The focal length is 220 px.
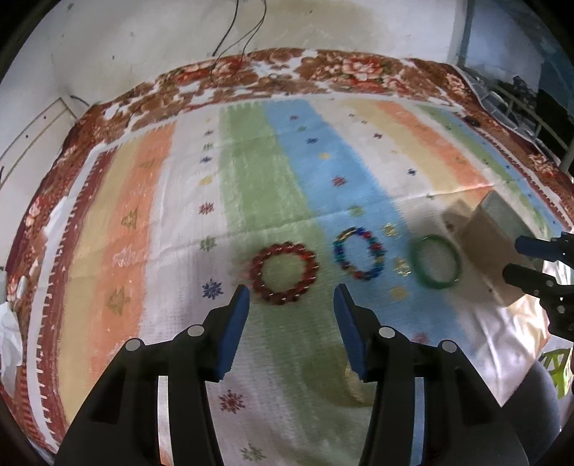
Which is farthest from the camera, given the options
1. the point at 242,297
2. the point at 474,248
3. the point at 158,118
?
the point at 158,118

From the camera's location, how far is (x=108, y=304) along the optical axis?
0.646 ft

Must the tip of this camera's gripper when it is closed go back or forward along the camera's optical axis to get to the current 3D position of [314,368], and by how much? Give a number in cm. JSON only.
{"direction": "forward", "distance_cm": 4.2}

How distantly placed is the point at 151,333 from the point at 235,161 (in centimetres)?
28.1

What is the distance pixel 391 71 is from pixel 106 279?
3.568 ft

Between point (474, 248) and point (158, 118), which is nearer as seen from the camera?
point (474, 248)

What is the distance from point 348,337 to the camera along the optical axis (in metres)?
0.09

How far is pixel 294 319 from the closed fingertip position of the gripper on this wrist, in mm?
84

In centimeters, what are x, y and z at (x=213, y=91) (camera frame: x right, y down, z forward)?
(-24.8, -46.8, 56.4)

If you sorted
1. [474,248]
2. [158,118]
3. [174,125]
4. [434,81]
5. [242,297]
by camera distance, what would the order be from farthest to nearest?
1. [434,81]
2. [158,118]
3. [174,125]
4. [474,248]
5. [242,297]

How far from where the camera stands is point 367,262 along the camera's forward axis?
0.773ft

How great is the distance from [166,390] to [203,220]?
0.21 metres

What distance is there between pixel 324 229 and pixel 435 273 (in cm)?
15.0

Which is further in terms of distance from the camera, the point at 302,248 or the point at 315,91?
the point at 315,91

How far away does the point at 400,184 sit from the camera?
0.31 meters

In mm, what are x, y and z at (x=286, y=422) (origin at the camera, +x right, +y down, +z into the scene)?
(-4, 160, 139)

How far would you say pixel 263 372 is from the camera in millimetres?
169

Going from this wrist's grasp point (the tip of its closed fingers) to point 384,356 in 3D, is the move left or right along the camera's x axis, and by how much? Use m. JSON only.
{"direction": "right", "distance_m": 0.033}

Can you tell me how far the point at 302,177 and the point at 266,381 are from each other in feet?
0.87

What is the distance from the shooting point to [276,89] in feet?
1.84

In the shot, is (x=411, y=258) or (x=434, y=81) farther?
(x=434, y=81)

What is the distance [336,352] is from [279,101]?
0.56 metres

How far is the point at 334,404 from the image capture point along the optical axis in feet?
0.49

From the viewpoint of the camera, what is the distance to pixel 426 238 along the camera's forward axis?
9.97 inches

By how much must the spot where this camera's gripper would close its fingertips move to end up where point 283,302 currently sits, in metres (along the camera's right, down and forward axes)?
(-0.007, 0.030, 0.081)

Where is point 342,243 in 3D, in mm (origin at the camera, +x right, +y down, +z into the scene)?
(59, 8, 250)

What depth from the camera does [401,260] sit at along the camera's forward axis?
0.24 m
